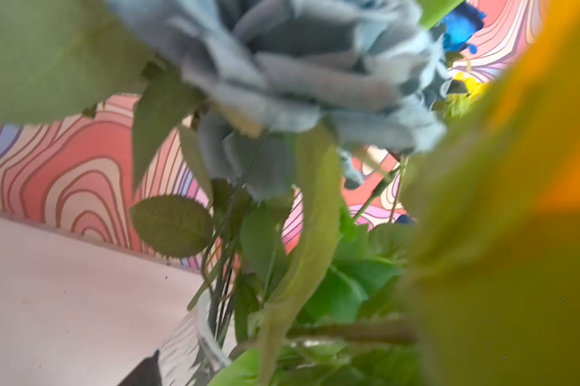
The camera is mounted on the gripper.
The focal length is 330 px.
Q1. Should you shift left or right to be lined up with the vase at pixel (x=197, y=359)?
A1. left

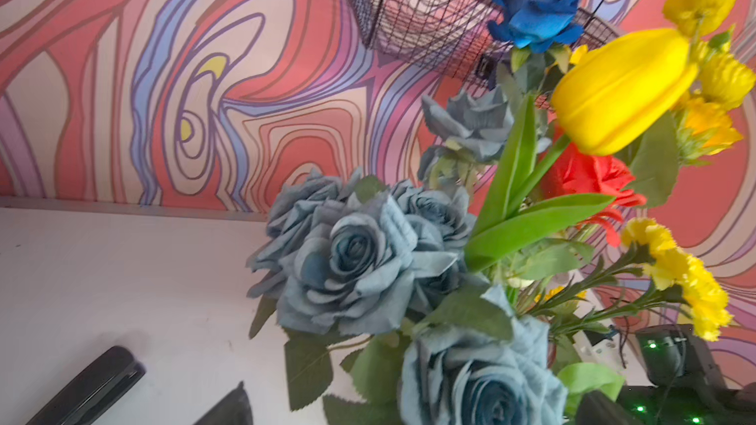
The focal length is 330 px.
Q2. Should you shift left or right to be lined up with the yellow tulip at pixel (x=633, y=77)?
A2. right

